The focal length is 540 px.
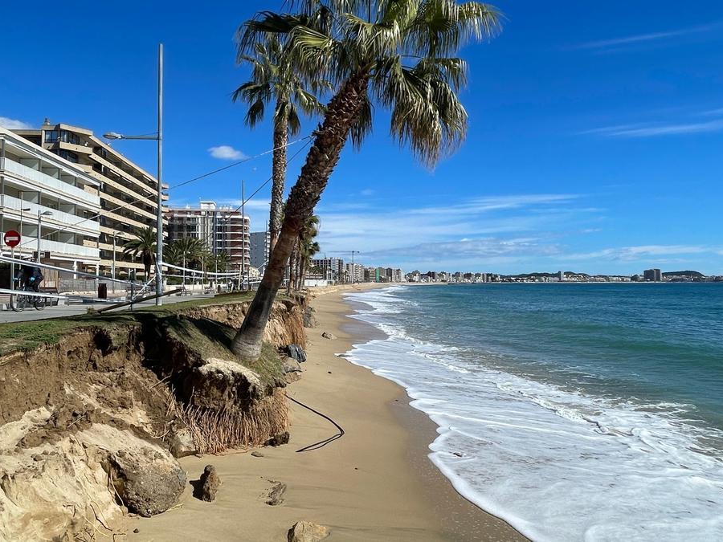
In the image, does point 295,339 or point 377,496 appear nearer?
point 377,496

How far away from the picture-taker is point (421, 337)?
25.8m

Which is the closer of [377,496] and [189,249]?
[377,496]

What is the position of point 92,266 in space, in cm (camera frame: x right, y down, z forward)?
(-2650, -47, 5271)

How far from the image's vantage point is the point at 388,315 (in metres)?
41.9

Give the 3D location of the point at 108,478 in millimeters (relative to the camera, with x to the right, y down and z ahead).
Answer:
(-2288, 1883, 4842)

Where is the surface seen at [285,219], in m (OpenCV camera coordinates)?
(-1.20, -0.81, 8.49)

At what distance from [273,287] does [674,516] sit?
5987 mm

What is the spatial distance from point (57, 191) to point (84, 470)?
4356 centimetres

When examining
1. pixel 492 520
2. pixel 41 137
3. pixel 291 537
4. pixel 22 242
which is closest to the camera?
pixel 291 537

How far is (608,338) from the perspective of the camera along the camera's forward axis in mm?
26378

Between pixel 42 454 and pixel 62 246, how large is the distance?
42.7 meters

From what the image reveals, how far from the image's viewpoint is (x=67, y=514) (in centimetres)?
414

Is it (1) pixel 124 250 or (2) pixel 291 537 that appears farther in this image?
(1) pixel 124 250

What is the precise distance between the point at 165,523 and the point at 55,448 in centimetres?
116

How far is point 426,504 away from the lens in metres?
6.15

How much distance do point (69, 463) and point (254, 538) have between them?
5.63 ft

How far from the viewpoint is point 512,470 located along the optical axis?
7461 millimetres

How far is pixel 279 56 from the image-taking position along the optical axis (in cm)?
933

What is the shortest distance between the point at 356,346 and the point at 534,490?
567 inches

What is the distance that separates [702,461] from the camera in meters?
8.21

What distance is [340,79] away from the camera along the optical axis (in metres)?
8.94

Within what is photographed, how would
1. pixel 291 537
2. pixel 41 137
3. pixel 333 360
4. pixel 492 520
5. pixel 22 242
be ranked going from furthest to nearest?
pixel 41 137 → pixel 22 242 → pixel 333 360 → pixel 492 520 → pixel 291 537
